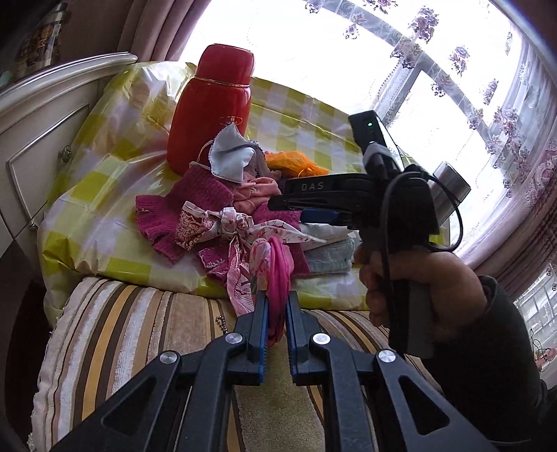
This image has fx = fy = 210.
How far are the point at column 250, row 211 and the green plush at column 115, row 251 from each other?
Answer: Not found.
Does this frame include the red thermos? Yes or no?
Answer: Yes.
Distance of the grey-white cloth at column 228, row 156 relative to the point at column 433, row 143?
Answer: About 93.2 centimeters.
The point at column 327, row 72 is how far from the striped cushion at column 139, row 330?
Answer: About 82.7 centimeters.
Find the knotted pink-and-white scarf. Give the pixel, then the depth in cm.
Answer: column 222, row 222, 24.1 centimeters
